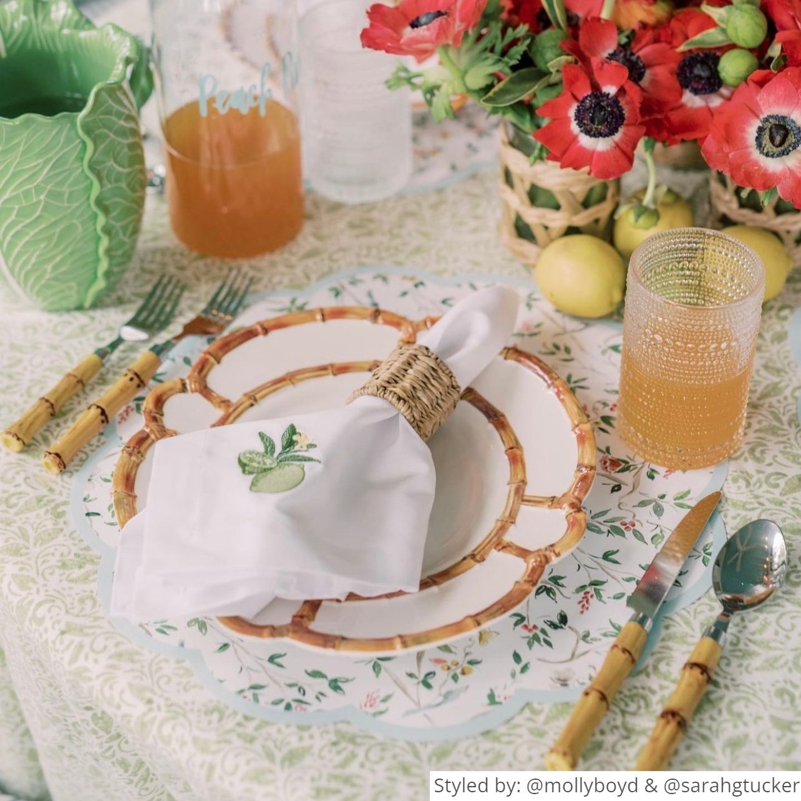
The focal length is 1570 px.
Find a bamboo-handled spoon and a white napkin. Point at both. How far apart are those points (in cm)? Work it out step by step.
Bamboo-handled spoon: pixel (735, 592), depth ≈ 86.4 cm
White napkin: pixel (299, 501), depth ≈ 84.6 cm
Offset in the image plane ≈ 24.5 cm
Depth offset = 86.4 − 84.6 = 1.8 cm
Straight-line distance = √(offset in the image plane² + depth offset²) = √(24.5² + 1.8²) = 24.6 cm
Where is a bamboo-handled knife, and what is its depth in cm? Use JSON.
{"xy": [629, 637], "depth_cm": 83.3}
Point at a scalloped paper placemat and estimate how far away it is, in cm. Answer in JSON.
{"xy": [509, 642], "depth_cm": 85.4}
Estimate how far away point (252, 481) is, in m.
0.856
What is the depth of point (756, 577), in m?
0.871
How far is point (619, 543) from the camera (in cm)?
90.5
